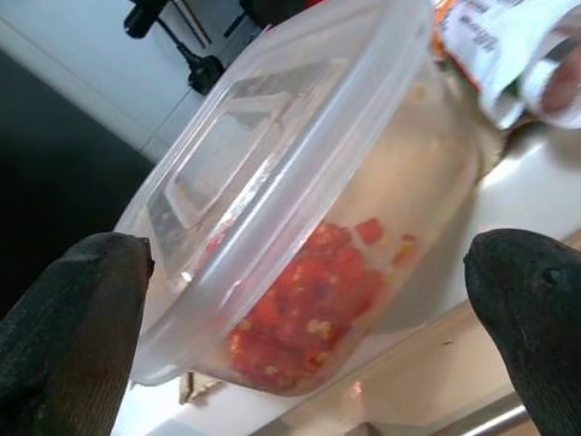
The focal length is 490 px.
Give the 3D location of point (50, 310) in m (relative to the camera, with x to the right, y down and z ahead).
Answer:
(-0.033, 0.013, 0.066)

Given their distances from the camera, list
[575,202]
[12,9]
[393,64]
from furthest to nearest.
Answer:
[12,9] > [575,202] > [393,64]

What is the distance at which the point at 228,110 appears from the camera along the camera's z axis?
231 mm

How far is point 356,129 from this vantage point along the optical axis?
0.364 feet

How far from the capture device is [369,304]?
0.159 meters

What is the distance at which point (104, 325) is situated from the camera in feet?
0.234

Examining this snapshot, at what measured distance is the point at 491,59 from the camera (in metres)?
0.131

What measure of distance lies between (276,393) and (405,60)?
11.2 centimetres

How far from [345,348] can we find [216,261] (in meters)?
0.067

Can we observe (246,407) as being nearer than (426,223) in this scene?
No

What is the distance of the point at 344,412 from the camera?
216mm

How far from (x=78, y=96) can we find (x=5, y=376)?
75.6 cm

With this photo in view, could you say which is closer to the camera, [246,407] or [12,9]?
[246,407]

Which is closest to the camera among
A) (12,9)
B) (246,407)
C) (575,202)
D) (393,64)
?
(393,64)

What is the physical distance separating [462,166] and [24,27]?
0.725 m

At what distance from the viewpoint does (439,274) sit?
0.157 metres

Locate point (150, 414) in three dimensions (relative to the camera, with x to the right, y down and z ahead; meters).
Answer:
(-0.061, 0.086, 0.210)

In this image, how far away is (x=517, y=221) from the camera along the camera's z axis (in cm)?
14.6

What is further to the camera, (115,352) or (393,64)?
(393,64)

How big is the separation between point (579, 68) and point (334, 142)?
0.070 m

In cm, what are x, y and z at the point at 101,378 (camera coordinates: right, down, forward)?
(-2.8, 2.4, 7.1)

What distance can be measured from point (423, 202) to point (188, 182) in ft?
0.341

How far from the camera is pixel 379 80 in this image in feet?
0.373
